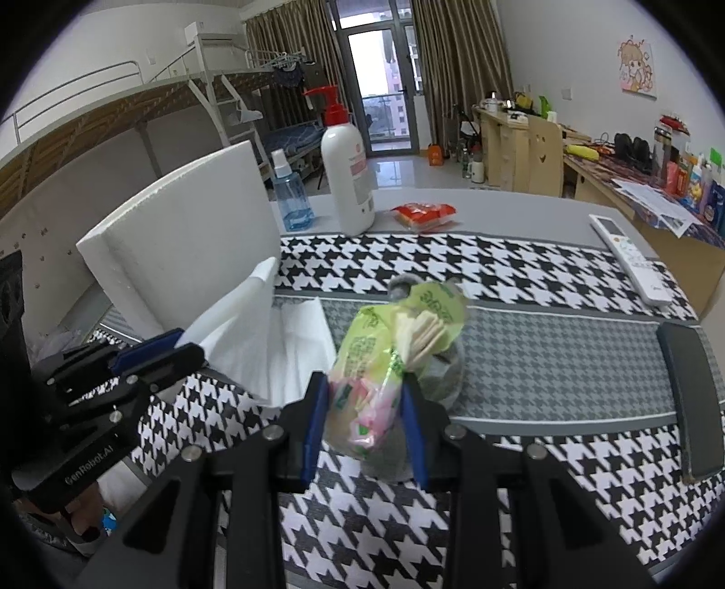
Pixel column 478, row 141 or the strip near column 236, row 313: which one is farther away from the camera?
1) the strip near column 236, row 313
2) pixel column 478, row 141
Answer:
2
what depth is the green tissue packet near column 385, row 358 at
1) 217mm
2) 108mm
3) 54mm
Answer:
2
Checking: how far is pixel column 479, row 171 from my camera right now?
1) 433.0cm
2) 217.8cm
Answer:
2
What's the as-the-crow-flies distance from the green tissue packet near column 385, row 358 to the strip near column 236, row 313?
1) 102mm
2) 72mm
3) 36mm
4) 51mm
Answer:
1
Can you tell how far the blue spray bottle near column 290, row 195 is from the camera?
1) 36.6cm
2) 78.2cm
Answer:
1
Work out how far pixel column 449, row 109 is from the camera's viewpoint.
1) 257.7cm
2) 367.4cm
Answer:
1
